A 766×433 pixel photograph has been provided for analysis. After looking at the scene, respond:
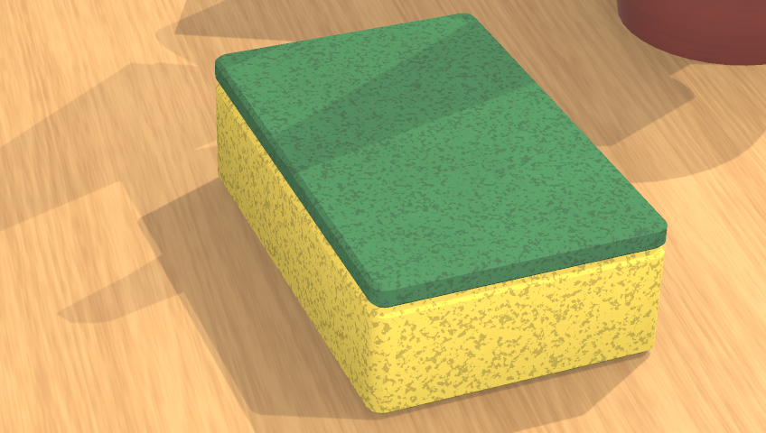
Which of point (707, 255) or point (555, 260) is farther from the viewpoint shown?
point (707, 255)

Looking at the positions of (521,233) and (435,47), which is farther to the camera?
(435,47)

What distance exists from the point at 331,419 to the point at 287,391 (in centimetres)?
1.3

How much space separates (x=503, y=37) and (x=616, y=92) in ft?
0.139

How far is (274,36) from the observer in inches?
23.83

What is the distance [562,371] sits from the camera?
474 millimetres

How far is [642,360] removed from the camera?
18.89 inches

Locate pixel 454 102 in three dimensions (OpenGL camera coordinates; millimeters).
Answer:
(17, 27, -506)

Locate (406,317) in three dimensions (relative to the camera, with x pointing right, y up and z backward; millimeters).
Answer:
(5, -21, -447)

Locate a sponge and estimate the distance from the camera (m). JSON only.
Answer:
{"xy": [435, 210], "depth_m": 0.466}

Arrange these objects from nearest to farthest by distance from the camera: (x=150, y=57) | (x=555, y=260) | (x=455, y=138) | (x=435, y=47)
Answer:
1. (x=555, y=260)
2. (x=455, y=138)
3. (x=435, y=47)
4. (x=150, y=57)

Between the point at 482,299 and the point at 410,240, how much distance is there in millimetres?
20

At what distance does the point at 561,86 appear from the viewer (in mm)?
584

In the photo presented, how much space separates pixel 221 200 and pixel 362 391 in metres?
0.090

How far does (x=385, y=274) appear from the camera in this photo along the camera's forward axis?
0.445 metres

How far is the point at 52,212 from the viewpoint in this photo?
526 mm

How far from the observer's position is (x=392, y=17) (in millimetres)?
616

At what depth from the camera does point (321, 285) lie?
0.474 meters
